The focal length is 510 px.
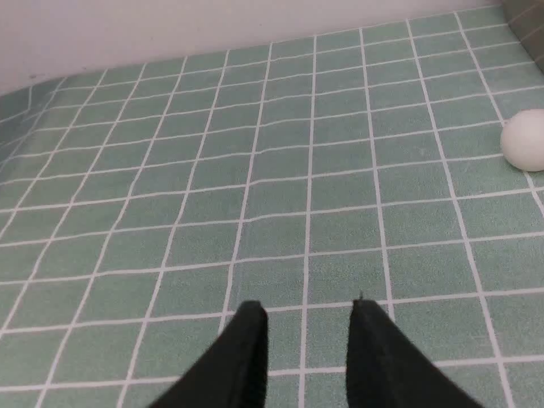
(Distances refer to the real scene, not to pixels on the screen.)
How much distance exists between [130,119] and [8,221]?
0.461ft

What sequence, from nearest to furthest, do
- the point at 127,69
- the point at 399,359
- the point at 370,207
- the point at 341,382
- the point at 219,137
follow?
the point at 399,359, the point at 341,382, the point at 370,207, the point at 219,137, the point at 127,69

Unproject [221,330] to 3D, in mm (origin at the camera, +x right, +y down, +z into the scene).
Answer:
(-28, 69, 280)

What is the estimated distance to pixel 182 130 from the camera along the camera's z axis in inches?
17.51

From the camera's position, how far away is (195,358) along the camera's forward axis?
270 millimetres

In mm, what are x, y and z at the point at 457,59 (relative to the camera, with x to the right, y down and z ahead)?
(162, -126, 444)

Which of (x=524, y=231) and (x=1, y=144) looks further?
(x=1, y=144)

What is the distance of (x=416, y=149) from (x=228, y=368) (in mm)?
306

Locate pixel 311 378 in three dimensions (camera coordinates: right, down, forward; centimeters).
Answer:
(1.9, 8.5, 24.7)

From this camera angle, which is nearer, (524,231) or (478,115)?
(524,231)

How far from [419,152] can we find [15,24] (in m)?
0.439

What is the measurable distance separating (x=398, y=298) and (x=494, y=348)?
2.09 inches

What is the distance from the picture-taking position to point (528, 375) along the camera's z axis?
0.227m

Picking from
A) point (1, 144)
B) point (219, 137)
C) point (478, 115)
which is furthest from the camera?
point (1, 144)

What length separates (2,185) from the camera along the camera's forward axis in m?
0.432

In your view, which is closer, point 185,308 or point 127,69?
point 185,308

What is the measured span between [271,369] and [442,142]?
0.680 ft

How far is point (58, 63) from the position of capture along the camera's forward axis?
1.875ft

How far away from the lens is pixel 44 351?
29.3 cm

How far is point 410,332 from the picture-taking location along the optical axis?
255mm

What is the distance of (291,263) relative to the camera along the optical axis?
12.02 inches

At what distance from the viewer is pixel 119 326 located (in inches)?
11.64

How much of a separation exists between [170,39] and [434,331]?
1.406 feet
